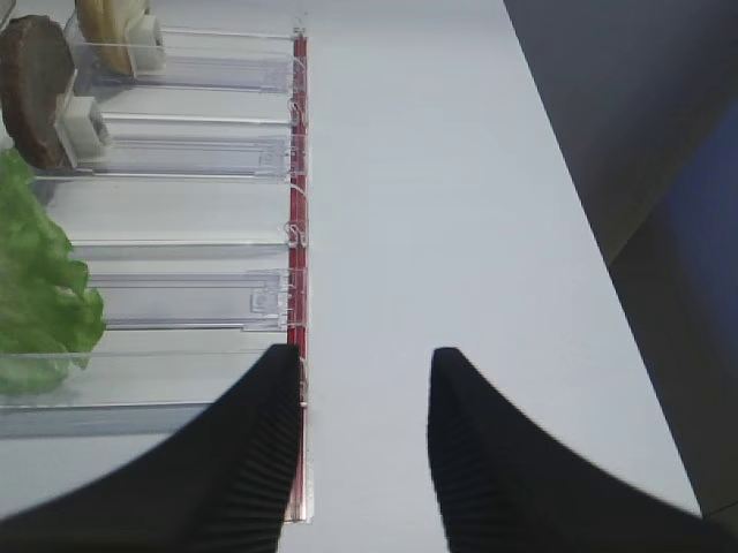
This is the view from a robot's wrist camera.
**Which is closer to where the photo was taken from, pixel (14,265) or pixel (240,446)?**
Pixel (240,446).

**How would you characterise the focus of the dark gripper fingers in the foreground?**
Blurred and out of focus

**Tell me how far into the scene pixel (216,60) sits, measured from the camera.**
Approx. 46.4 cm.

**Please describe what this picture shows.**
Two dark gripper fingers extend over a pale surface, with a clear slatted rack edged by a red strip on the left, near a leafy green item and a round brown item.

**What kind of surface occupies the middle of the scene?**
A plain, pale, flat surface

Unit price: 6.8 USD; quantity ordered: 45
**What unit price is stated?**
The stated unit price is 6.8 USD.

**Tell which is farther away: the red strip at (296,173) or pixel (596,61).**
Pixel (596,61).

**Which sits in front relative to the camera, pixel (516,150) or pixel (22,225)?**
Pixel (22,225).

